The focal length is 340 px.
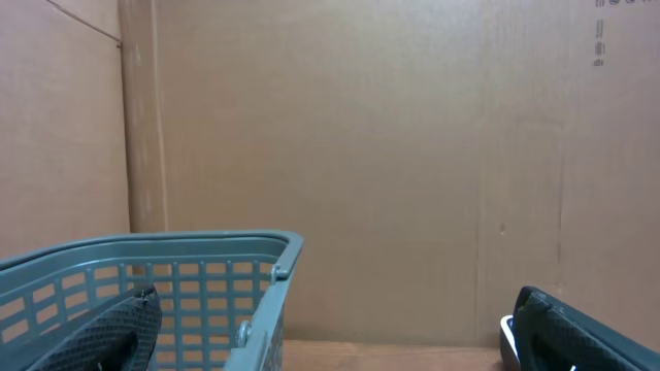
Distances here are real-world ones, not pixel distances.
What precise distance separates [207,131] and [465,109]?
508 millimetres

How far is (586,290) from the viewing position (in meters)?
0.608

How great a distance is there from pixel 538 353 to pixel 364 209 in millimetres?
582

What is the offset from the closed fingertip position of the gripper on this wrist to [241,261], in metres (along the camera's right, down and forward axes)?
(-0.100, 0.051, 0.282)

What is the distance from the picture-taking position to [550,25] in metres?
0.569

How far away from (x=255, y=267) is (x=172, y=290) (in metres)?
0.117

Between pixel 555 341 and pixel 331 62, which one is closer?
pixel 555 341

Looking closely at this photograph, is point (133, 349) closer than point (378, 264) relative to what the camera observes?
Yes

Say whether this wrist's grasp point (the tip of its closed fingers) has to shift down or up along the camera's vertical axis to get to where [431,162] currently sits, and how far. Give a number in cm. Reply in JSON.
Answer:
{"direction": "up", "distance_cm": 7.9}

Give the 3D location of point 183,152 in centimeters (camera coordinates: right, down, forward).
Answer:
(-31.5, -7.3, 71.0)

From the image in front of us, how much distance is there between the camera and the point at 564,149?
58.6cm

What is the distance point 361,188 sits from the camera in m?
0.652

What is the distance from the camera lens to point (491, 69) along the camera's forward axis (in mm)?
591

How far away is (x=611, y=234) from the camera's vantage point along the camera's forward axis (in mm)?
591

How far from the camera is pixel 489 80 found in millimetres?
593

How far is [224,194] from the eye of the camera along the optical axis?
2.308 feet

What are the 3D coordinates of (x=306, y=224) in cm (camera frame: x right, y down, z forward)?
(-4.9, 7.6, 68.0)

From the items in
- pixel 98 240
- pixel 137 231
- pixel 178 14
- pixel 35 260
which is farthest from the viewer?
pixel 137 231

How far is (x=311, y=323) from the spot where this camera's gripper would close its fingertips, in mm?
658

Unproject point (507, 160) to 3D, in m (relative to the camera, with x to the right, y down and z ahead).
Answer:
(0.320, -0.047, 0.603)

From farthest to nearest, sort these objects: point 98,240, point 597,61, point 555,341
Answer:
point 597,61 → point 98,240 → point 555,341

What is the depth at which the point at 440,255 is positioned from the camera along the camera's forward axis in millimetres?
642

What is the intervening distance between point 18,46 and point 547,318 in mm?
723

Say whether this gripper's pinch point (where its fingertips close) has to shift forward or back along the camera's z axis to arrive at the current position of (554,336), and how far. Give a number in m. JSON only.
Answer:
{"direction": "back", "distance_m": 0.026}

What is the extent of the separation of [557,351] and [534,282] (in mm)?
662

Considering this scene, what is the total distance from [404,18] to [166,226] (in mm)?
649

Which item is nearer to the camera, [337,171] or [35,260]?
[35,260]
